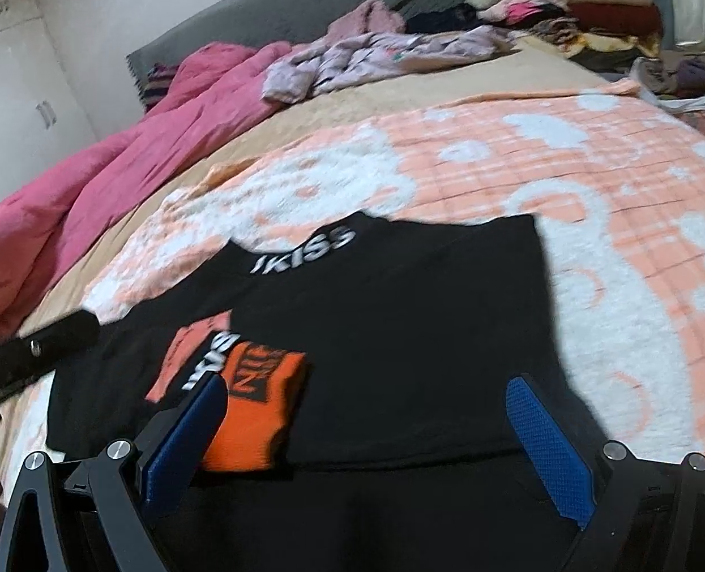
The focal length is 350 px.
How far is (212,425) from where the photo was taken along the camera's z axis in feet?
0.323

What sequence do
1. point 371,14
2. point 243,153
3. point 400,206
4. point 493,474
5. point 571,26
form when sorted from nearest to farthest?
point 493,474, point 400,206, point 243,153, point 571,26, point 371,14

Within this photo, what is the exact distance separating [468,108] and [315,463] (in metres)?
0.535

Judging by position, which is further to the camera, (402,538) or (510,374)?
(510,374)

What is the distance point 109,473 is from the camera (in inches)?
2.20

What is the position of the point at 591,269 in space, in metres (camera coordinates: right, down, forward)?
(0.166, -0.011, 0.201)

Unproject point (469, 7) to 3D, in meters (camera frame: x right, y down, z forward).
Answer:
(0.572, -1.409, 1.259)

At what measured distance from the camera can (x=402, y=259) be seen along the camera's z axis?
25.2 cm

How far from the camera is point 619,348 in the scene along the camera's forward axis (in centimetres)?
15.4

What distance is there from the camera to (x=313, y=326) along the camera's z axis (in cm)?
23.6

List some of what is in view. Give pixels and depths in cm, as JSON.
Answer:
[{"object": "collar", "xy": [308, 249], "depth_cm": 29.2}, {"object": "pink duvet", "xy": [87, 203], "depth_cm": 70.4}, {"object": "orange cuff", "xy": [257, 413], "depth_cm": 18.8}]

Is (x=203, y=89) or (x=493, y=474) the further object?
(x=203, y=89)

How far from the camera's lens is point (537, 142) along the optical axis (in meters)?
0.346

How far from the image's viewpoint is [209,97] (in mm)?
864

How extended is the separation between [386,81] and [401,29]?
89.3 cm

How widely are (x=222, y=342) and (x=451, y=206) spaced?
22.6 cm

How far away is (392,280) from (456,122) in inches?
13.29

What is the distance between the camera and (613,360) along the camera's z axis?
15.1cm
